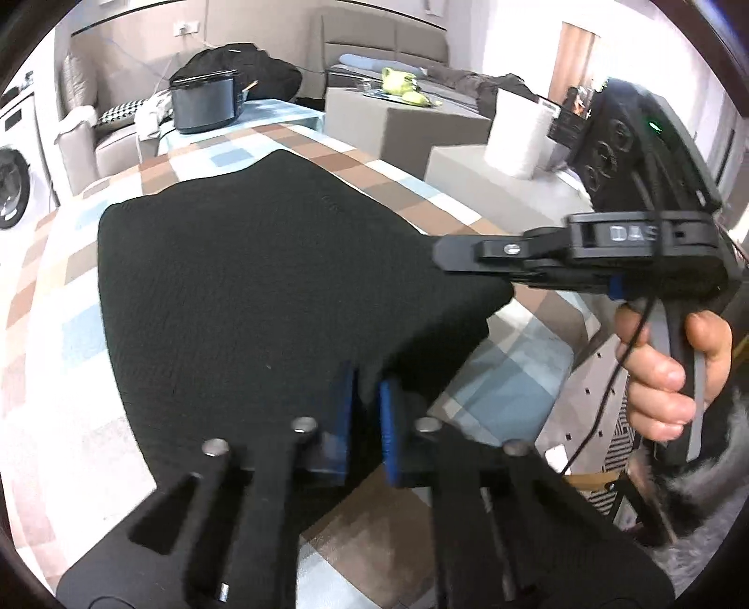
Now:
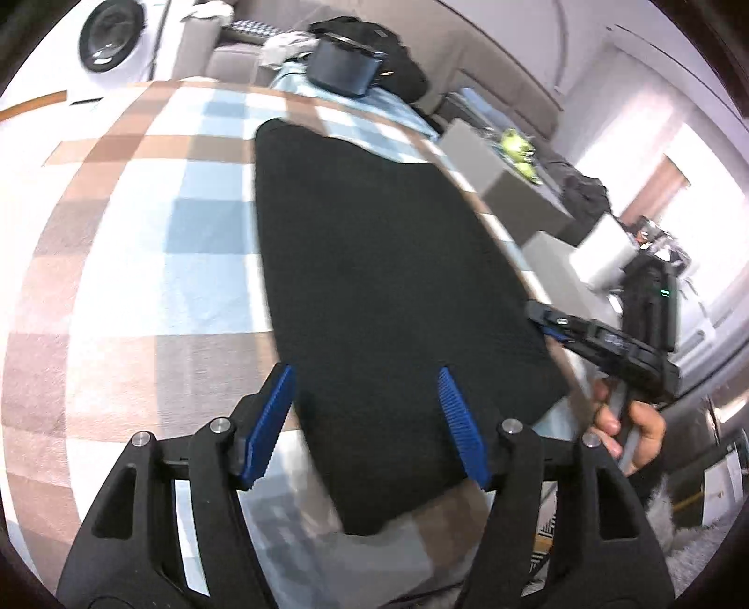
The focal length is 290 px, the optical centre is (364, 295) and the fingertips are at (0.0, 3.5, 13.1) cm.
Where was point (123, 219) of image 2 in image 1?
[39, 360]
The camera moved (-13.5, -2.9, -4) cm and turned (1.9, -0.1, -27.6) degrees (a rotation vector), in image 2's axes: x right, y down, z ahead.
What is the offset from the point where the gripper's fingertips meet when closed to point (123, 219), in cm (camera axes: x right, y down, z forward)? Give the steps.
Same point in image 1: (39, 360)
Lens distortion: too large to triangulate
Estimated depth ≈ 19.1 cm
Right of the camera ≈ -22.3 cm
Down from the camera ≈ -7.0 cm
Offset = (right, down, depth) - fingertips = (-22.3, -7.0, 19.1) - (0.0, 3.5, 13.1) = (-22.3, -10.5, 6.0) cm
If I closed now, would that point be between the fingertips? no
